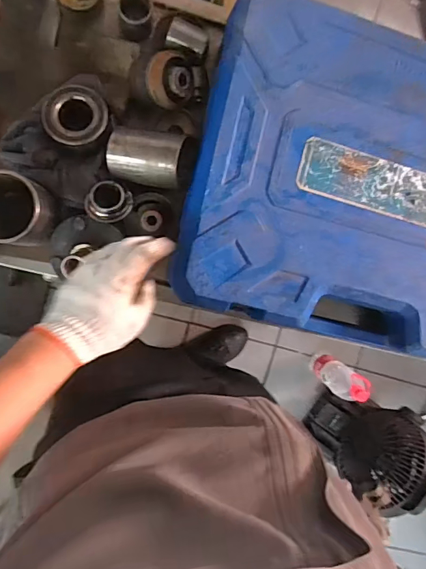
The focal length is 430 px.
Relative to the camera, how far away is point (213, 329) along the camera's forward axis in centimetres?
140.0

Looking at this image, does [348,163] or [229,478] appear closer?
[229,478]

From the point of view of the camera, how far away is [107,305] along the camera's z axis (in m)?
0.432

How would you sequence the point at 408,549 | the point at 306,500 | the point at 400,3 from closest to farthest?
the point at 306,500, the point at 400,3, the point at 408,549

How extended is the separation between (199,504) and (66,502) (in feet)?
0.314

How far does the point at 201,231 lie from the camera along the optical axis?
530 millimetres

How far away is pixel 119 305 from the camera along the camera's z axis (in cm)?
43.7

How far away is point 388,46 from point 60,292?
52.0 cm

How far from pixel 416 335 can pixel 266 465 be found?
1.215 feet

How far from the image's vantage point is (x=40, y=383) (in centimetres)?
39.0

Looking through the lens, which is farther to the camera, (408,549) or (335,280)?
(408,549)

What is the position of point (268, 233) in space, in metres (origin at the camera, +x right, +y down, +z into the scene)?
(0.070, -0.065, 0.547)

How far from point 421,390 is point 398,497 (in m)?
0.568

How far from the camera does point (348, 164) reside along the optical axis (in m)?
0.563

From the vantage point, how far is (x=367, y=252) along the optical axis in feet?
1.894

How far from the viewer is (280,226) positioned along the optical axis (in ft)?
1.805

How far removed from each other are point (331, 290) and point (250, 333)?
2.992ft

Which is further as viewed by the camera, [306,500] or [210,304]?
[210,304]

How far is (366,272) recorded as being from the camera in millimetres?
579

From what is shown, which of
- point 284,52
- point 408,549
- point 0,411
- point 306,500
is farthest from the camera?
point 408,549

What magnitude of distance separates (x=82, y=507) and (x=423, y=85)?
24.76 inches

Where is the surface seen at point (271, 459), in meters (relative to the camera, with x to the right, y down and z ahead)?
(0.044, 0.133, 0.330)

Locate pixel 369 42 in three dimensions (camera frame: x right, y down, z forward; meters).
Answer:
(0.204, -0.315, 0.563)
